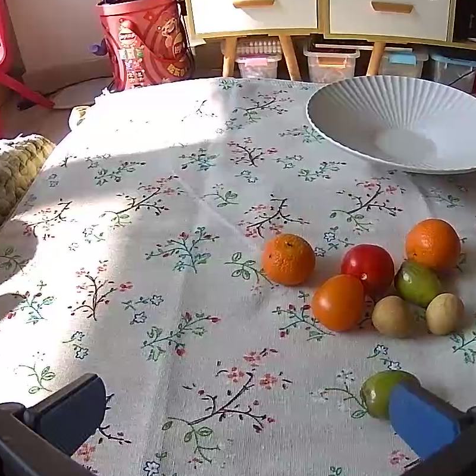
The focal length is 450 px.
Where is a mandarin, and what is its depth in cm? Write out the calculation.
Position in the image: (288, 259)
Edges: (260, 260), (315, 260)
Span in the image = 315 - 260 = 55 px
Actual span ≈ 3.8 cm
Distance from the camera = focal length * actual span / span in the image = 450 * 3.8 / 55 = 31.1 cm
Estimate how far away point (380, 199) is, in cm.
36.7
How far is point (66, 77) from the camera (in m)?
1.503
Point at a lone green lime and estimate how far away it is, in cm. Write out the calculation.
Position in the image: (378, 391)
Edges: (367, 411), (401, 370)
Span in the image = sqrt((401 - 367)^2 + (411 - 370)^2) = 53 px
Actual span ≈ 2.9 cm
Distance from the camera = focal length * actual span / span in the image = 450 * 2.9 / 53 = 24.6 cm
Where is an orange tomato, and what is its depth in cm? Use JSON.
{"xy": [337, 302], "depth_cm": 27.1}
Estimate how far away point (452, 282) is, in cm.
29.7
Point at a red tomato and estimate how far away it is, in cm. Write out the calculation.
Position in the image: (367, 268)
Edges: (348, 249), (391, 285)
Span in the image = sqrt((391 - 348)^2 + (285 - 249)^2) = 56 px
Actual span ≈ 3.8 cm
Distance from the camera = focal length * actual span / span in the image = 450 * 3.8 / 56 = 30.5 cm
